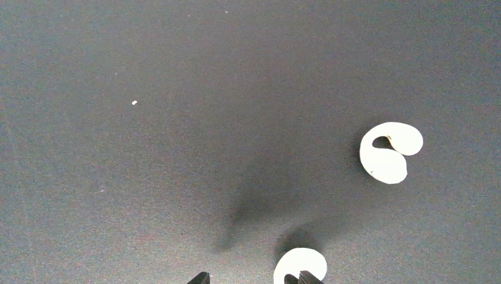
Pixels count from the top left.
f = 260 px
length of the white curled earbud at (383, 161): 3cm.
